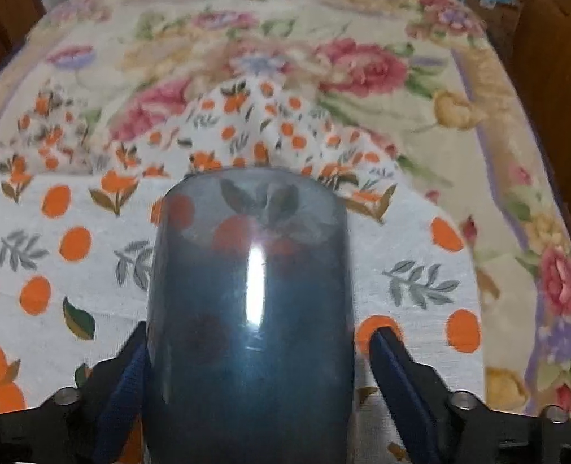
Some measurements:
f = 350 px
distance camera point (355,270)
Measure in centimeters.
The estimated depth of point (355,270) from the camera is 15.1 centimeters.
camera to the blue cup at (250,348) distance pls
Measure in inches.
The range from the camera to the blue cup at (250,348) is 3.0 inches.
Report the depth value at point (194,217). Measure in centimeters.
Point (194,217) is at a depth of 9.0 centimeters.
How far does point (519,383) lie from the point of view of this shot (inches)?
Seen from the camera, point (519,383) lies at a depth of 14.2 inches.
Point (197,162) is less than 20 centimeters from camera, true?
nope
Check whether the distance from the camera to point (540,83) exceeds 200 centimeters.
nope
